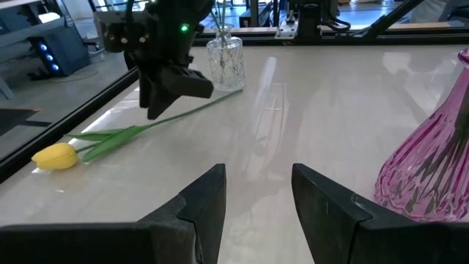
- Checking: how far is the purple vase from my camera right now?
- 18.7 cm
- The distance from the gripper fingertips to the green leaf located at (118, 138) is what?
- 29.7 cm
- Lateral shift needed to align the end effector with the purple vase?
- right: 13.7 cm
- How far is the purple vase from the tool's pointing line, up or down, in the wrist camera image?
- down: 4.5 cm
